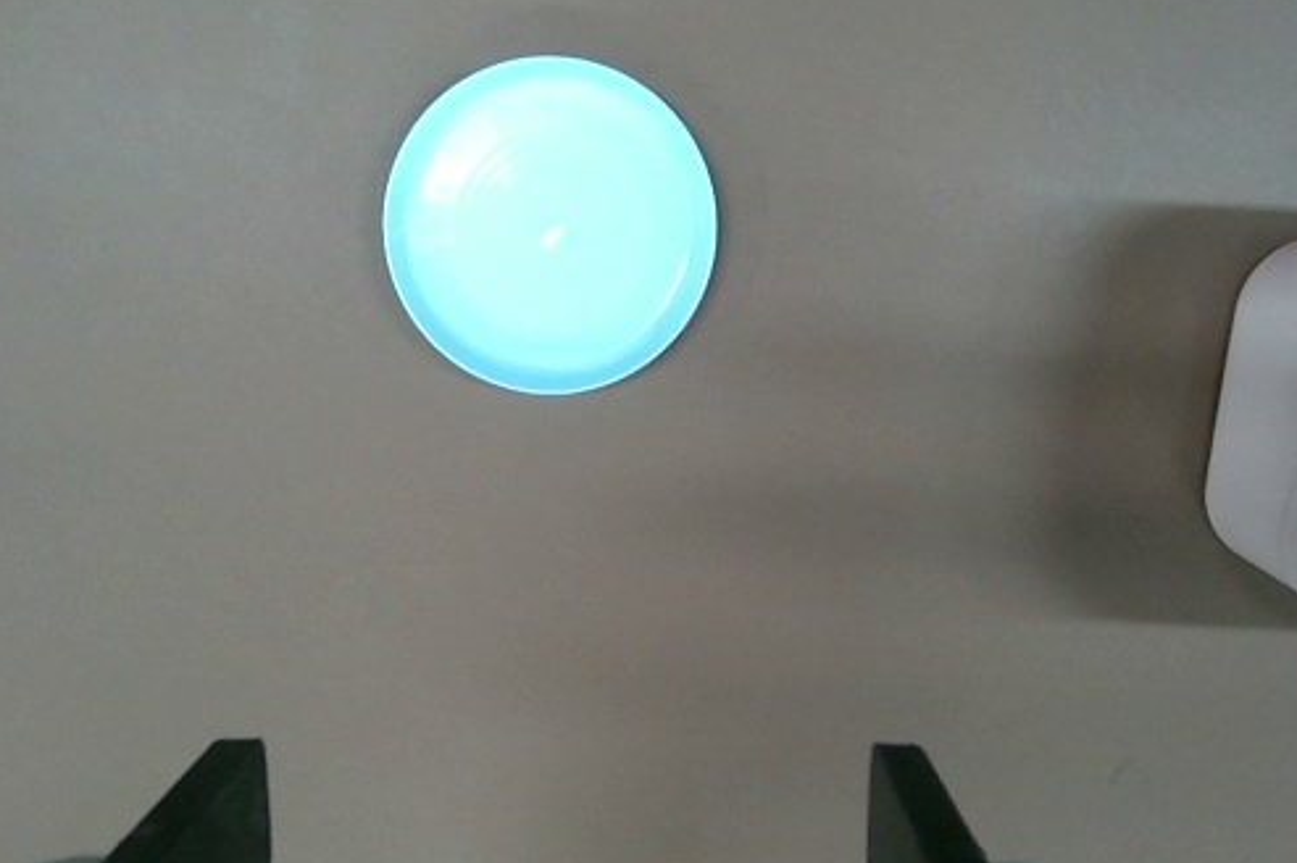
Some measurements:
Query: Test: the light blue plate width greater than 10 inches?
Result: No
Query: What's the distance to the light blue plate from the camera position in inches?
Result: 22.7 inches
